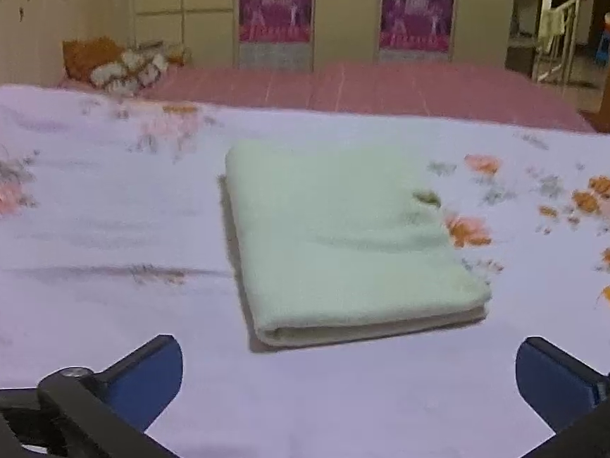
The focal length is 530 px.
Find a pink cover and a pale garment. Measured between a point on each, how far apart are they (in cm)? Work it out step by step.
Pink cover: pixel (411, 89), depth ≈ 190.9 cm
Pale garment: pixel (344, 244), depth ≈ 44.4 cm
Difference in the image plane ≈ 55.2 cm
Depth difference = 190.9 − 44.4 = 146.5 cm
Distance = √(difference in the image plane² + depth difference²) = √(55.2² + 146.5²) = 156.6 cm
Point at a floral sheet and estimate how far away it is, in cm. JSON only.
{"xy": [59, 232], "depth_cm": 45.9}
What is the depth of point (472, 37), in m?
2.732
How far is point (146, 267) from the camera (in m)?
0.435
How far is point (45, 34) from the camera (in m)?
1.508
